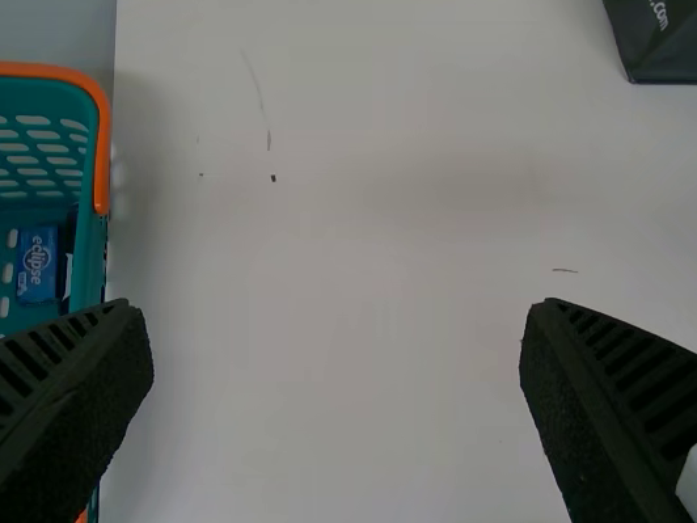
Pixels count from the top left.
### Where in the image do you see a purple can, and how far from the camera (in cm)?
Not found

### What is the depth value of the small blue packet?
49.6 centimetres

